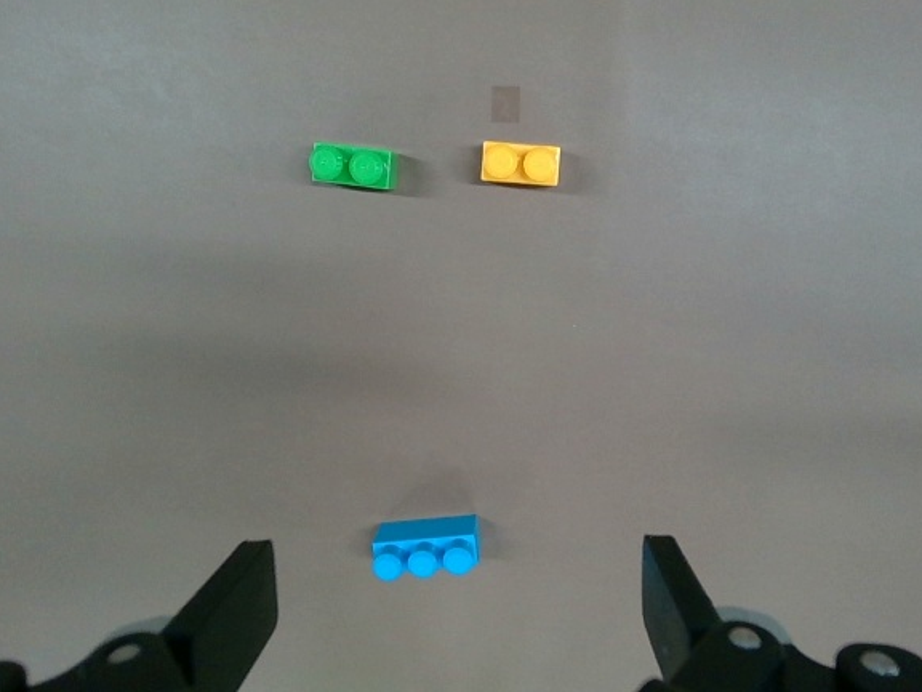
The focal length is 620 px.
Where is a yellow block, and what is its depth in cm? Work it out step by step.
Pixel: (508, 162)
Edge pixels: (483, 161), (558, 166)
Span in pixels = √((558 - 483)² + (166 - 161)²) = 75 px
Actual span ≈ 5.9 cm
Distance from the camera = focal length · actual span / span in pixels = 620 · 5.9 / 75 = 48.8 cm
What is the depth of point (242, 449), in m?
0.586
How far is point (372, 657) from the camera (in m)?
0.627
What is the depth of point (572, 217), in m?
0.544
